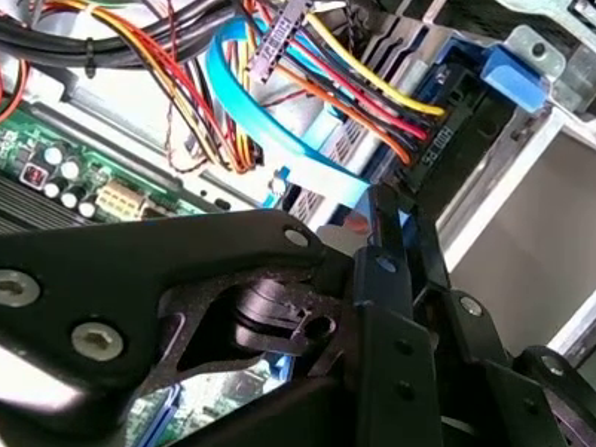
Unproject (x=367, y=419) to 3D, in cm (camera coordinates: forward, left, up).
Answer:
(7.3, -0.9, -2.5)

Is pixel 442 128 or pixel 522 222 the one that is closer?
pixel 442 128

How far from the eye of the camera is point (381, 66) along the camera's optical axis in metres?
0.217

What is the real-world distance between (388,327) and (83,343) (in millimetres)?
46

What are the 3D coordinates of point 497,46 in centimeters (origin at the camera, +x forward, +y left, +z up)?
(14.9, -5.1, 4.5)

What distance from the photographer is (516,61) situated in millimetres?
151

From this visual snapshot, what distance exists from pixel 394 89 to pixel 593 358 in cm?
9.7

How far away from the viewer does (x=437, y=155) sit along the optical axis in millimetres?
156

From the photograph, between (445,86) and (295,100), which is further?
(295,100)

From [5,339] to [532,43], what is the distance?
13.4 centimetres

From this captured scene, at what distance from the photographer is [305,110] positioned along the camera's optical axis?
299 mm

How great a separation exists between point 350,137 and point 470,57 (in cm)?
4.9

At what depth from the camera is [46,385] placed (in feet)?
0.218

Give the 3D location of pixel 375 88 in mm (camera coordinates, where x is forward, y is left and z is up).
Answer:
(149, -20, 34)

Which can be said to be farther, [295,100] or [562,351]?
[295,100]

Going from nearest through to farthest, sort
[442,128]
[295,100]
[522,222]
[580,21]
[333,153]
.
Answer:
[580,21] → [442,128] → [333,153] → [522,222] → [295,100]

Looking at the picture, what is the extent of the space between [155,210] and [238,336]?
0.205 meters

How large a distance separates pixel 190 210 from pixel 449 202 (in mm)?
173

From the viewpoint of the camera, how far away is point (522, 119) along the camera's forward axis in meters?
0.161

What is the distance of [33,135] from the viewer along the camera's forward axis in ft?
0.978

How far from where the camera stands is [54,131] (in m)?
0.300

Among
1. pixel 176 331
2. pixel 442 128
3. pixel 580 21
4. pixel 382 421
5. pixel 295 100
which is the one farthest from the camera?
pixel 295 100

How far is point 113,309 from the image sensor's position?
0.076m
